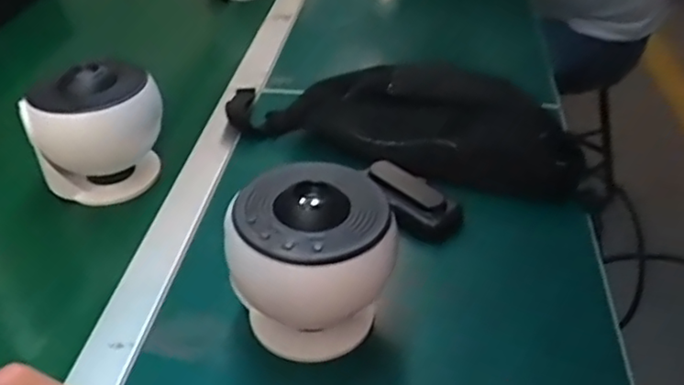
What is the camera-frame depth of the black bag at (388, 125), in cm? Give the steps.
Edge pixels: (237, 91), (583, 164)
Actual size across the view: about 36.0 cm
Size in the image = sqrt((583 - 237)^2 + (164 - 91)^2) = 354 px
Focal length: about 650 px
Distance = focal length * actual size / size in the image = 650 * 36.0 / 354 = 66.1 cm
